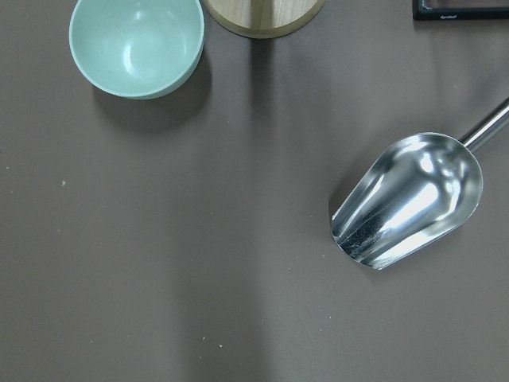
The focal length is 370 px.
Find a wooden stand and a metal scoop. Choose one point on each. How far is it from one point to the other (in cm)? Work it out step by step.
Wooden stand: at (255, 19), depth: about 39.8 cm
Metal scoop: at (421, 190), depth: about 36.0 cm
Offset across the image: about 24.6 cm
Depth offset = 39.8 - 36.0 = 3.8 cm
Distance = sqrt(offset across the image^2 + depth offset^2) = sqrt(24.6^2 + 3.8^2) = 24.9 cm
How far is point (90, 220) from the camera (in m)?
0.40
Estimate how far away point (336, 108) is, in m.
0.40
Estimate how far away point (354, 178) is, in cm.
38.8
